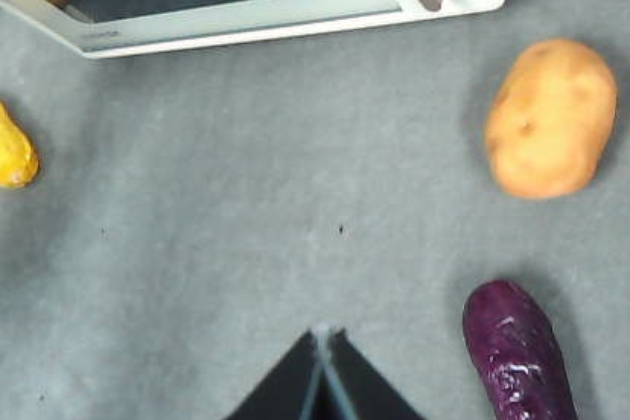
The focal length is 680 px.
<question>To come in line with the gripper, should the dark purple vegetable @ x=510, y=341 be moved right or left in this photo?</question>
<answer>left</answer>
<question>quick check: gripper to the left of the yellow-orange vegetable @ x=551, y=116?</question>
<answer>Yes.</answer>
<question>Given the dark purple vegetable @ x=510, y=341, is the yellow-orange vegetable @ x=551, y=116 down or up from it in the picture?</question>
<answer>up</answer>
